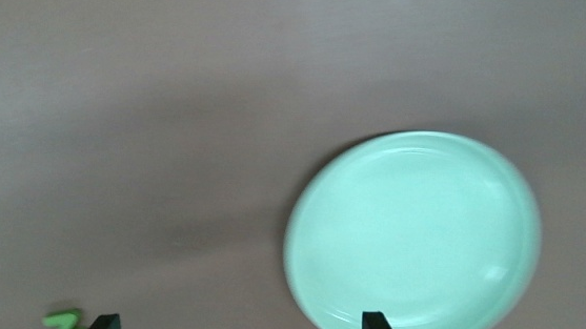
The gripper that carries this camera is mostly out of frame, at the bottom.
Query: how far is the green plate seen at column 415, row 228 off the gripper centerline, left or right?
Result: Right: 13.7 cm.
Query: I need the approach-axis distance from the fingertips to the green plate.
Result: 17.9 cm.
